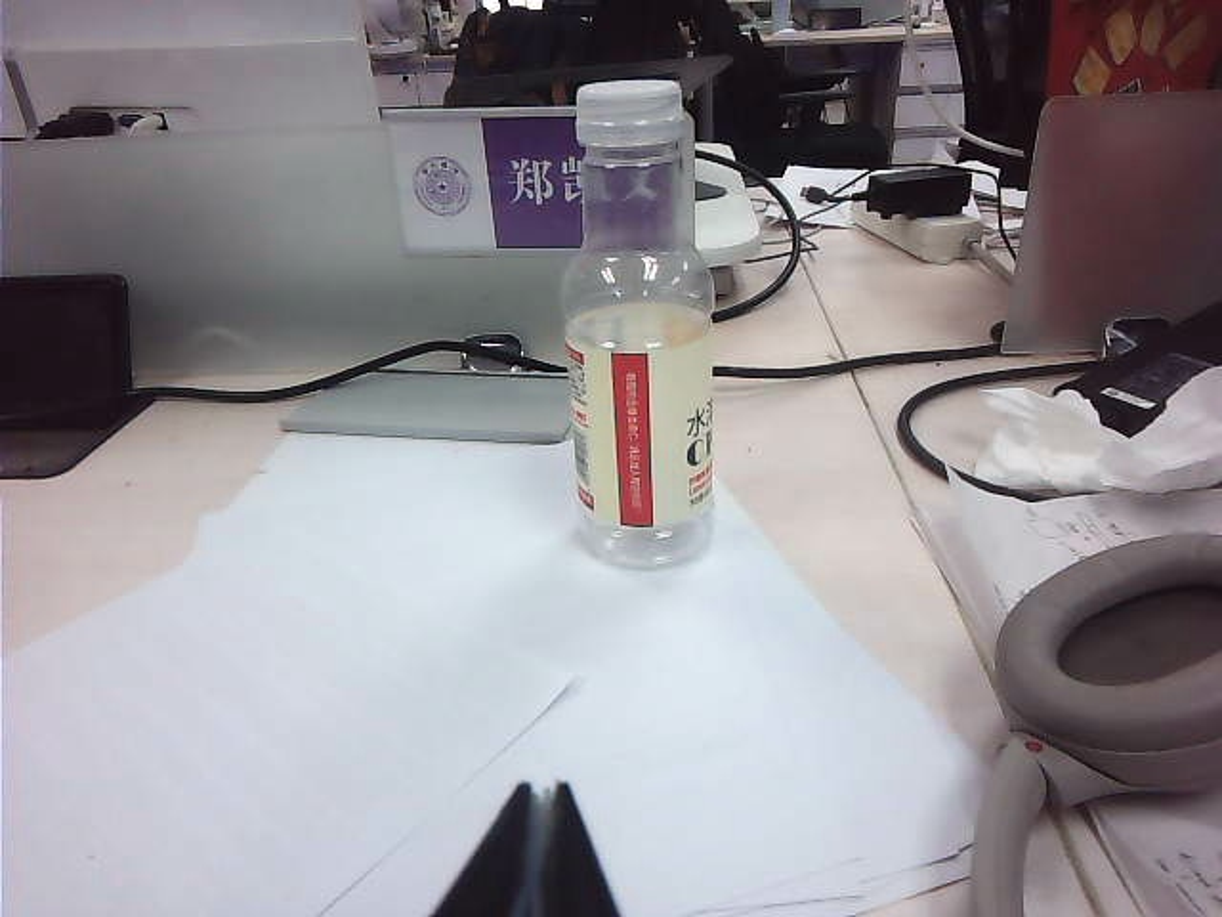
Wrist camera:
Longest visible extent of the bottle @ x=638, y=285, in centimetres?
about 20.1cm

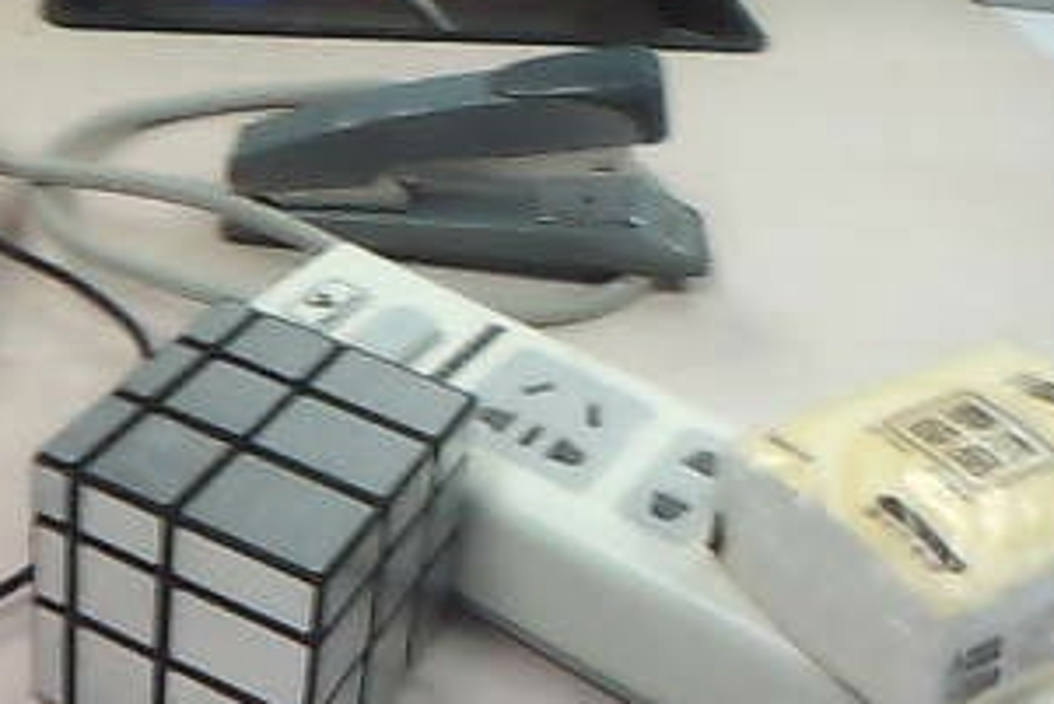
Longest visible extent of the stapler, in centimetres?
about 10.7cm

